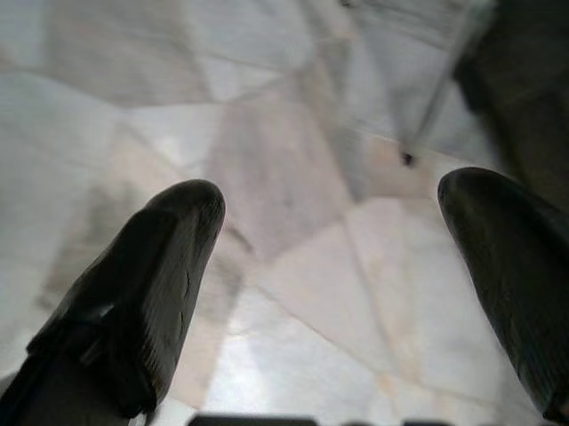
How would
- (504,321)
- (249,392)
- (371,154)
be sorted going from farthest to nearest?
(371,154)
(249,392)
(504,321)

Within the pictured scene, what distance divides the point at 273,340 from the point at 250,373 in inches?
2.74

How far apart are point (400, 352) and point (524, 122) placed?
580 millimetres

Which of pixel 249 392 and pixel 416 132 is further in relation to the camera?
pixel 416 132

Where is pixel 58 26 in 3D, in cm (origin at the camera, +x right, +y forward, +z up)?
(-49.9, 79.4, 40.1)

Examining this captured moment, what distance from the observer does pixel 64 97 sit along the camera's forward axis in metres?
0.783

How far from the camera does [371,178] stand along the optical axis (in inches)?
32.08

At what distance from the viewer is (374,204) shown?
805 mm

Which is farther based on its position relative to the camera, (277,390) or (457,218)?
(277,390)

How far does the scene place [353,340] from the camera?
724mm

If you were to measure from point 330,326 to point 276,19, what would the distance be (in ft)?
2.256

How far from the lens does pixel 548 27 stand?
0.742 meters

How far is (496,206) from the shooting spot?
3.07 inches

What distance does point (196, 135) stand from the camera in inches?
29.86

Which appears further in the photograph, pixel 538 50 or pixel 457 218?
pixel 538 50

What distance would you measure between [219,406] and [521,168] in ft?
2.752

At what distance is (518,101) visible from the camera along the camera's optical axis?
80.3cm

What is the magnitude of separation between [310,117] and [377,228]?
0.287 m

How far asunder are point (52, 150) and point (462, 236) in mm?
874

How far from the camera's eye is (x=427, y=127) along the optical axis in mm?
868

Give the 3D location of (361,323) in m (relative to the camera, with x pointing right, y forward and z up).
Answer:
(0.156, 0.736, -0.236)

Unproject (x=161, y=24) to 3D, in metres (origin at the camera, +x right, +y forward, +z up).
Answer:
(-0.273, 0.797, 0.407)

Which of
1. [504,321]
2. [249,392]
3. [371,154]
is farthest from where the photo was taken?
[371,154]
